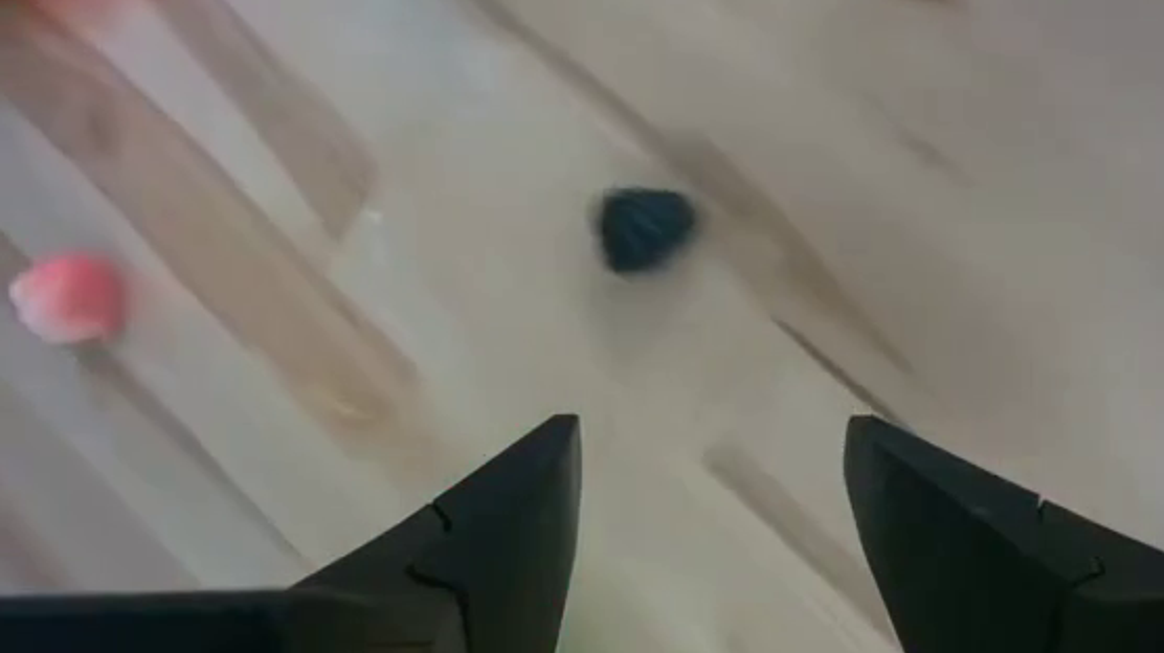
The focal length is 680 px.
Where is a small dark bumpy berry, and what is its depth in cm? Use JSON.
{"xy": [650, 218], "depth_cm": 17.2}
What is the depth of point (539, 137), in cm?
19.5
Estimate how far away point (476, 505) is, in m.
0.07
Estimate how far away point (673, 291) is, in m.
0.19
